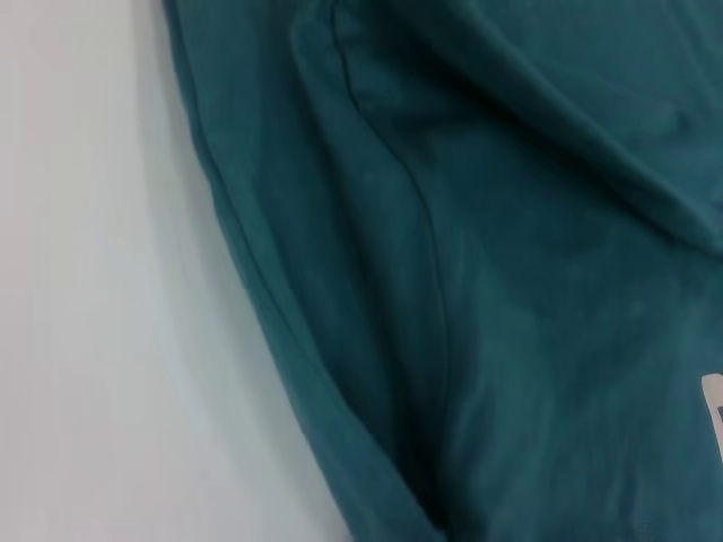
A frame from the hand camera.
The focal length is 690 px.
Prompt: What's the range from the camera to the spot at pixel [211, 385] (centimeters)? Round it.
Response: About 19 cm from the camera.

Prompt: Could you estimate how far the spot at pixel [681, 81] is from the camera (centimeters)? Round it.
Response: Close to 32 cm.

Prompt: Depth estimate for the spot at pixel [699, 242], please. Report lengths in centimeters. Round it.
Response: Looks like 29 cm.

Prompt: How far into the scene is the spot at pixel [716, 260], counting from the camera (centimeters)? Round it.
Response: I'd estimate 30 cm.

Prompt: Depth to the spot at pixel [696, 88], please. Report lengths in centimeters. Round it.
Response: 33 cm.

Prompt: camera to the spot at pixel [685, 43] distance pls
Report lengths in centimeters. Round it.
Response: 33 cm, roughly.

